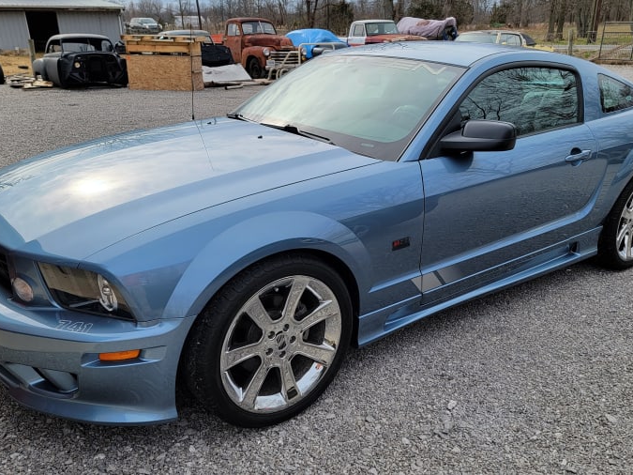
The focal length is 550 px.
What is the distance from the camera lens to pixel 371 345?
291 cm

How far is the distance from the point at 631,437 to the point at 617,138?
193cm

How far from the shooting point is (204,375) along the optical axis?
2.06 meters

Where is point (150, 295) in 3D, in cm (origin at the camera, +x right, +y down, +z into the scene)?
(-56, 20, 190)

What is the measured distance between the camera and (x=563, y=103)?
10.7ft

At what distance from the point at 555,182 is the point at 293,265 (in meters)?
1.76

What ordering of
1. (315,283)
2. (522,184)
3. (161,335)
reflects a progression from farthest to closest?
(522,184)
(315,283)
(161,335)

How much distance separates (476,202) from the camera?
9.00ft

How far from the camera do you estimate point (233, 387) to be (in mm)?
2179

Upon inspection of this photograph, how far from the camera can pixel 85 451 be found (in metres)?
2.15

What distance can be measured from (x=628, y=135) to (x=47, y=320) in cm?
341

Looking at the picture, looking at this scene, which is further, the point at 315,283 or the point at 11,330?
the point at 315,283

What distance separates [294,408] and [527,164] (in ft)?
5.75

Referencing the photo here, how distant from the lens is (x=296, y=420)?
2.36m

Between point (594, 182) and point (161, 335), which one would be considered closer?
point (161, 335)

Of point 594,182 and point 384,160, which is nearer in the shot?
point 384,160

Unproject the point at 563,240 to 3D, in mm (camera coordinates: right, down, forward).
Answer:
(1492, 20, 3323)

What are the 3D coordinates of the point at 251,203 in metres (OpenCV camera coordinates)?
(-0.25, -0.13, 2.17)

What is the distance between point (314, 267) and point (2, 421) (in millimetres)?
1422

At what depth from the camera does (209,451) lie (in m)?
2.16

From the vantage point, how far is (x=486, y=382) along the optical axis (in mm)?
2600

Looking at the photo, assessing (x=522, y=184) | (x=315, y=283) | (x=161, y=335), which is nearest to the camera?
(x=161, y=335)

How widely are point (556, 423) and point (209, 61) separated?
1623cm
